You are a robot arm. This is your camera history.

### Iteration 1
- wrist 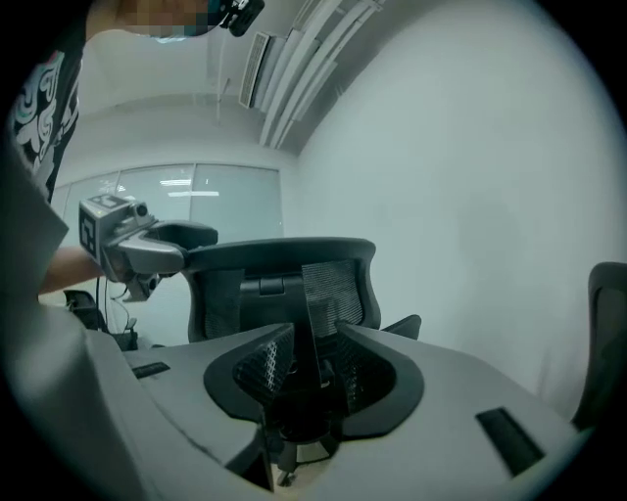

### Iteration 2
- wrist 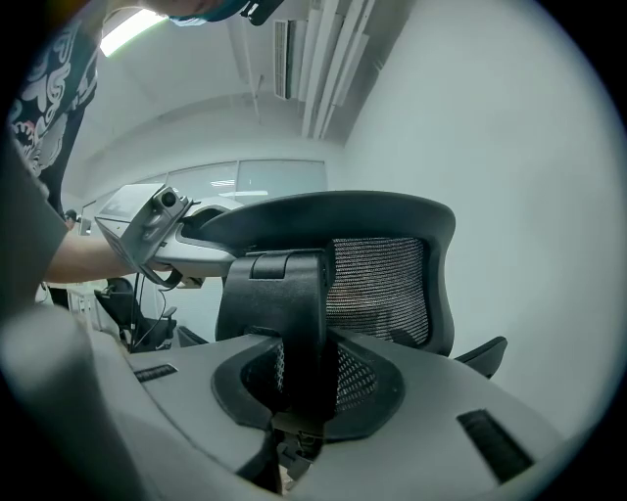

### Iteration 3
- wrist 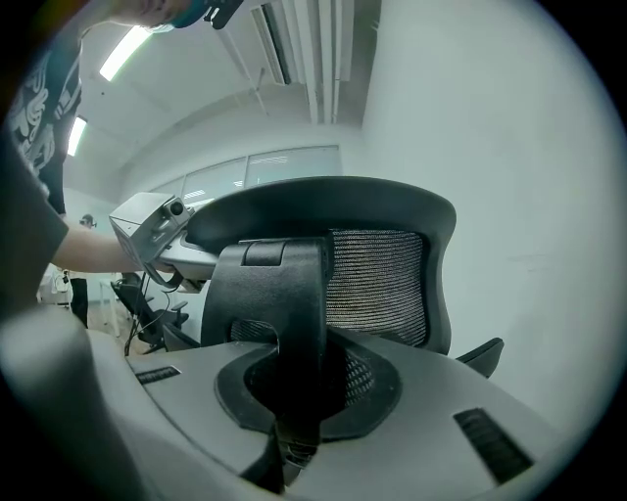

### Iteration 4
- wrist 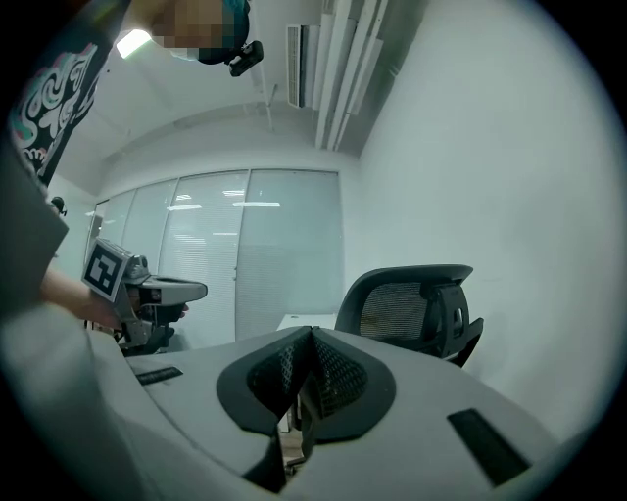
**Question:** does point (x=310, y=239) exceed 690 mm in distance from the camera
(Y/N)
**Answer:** Y

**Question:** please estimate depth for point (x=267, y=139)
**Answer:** 1644 mm, roughly.

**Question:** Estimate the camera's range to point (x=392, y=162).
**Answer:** The depth is 1009 mm.

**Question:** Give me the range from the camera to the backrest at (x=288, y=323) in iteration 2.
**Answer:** Estimated at 72 mm.

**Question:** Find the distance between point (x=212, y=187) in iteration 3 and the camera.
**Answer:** Close to 1531 mm.

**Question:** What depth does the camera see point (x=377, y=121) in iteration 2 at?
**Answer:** Looks like 967 mm.

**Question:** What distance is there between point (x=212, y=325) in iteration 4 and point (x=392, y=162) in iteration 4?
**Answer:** It comes to 2256 mm.

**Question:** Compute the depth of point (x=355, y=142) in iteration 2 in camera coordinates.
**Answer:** That's 1432 mm.

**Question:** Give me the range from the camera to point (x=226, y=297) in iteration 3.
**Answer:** The depth is 77 mm.

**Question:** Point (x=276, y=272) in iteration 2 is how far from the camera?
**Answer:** The depth is 83 mm.

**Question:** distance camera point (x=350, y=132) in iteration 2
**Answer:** Close to 1542 mm.

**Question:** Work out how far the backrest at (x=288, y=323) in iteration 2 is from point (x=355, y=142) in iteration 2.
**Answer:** Around 1902 mm.

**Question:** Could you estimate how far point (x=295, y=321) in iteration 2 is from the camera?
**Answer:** I'd estimate 72 mm.

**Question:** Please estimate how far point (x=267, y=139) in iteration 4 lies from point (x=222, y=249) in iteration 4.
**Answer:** Just about 1505 mm.

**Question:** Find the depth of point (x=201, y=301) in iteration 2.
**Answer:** I'd say 1338 mm.

